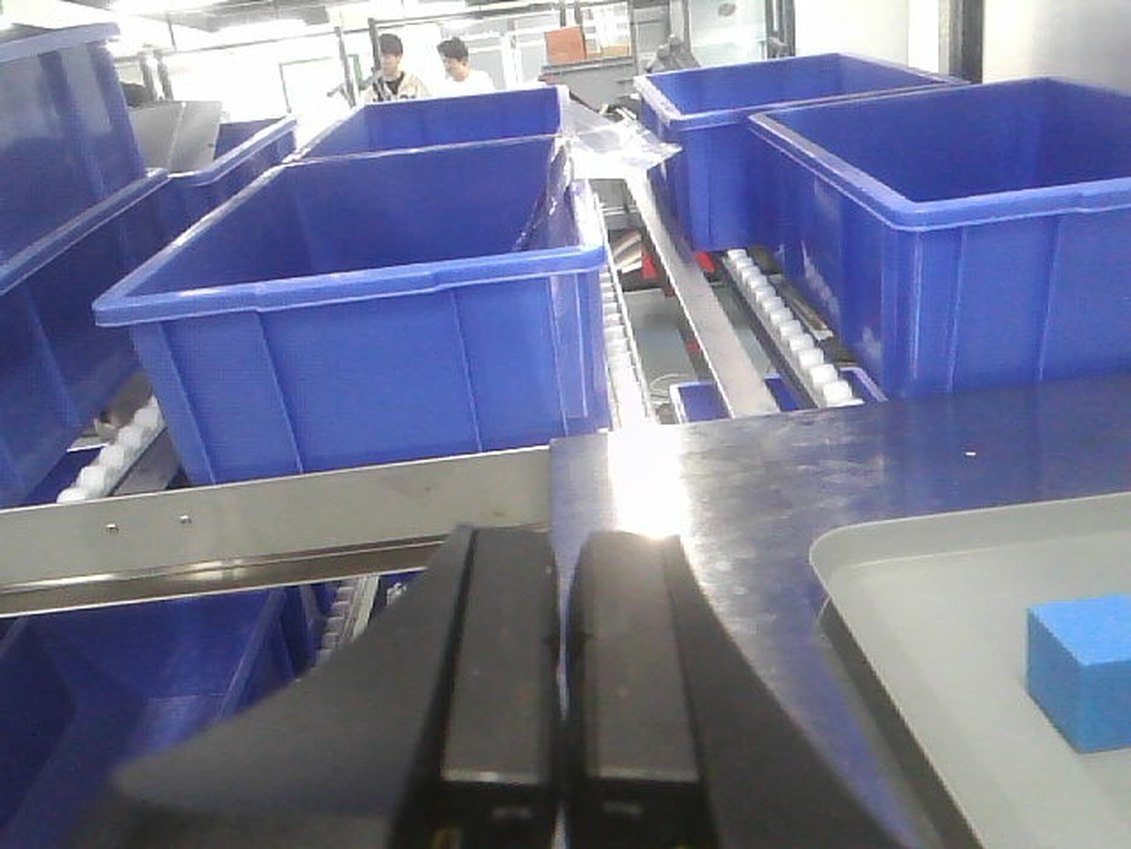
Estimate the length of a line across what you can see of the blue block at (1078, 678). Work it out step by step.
Physical size ≈ 5.0 cm
Edges: (1078, 600), (1078, 750)
Size in pixels = 750 − 600 = 150 px
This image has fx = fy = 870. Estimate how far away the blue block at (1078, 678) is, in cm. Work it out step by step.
Depth = focal length × physical size ÷ size in pixels = 870 × 5.0 ÷ 150 = 29.0 cm
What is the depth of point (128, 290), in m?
0.618
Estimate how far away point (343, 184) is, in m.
1.043
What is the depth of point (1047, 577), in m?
0.389
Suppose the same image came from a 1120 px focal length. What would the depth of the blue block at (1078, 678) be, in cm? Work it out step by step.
Depth = focal length × physical size ÷ size in pixels = 1120 × 5.0 ÷ 150 = 37.3 cm
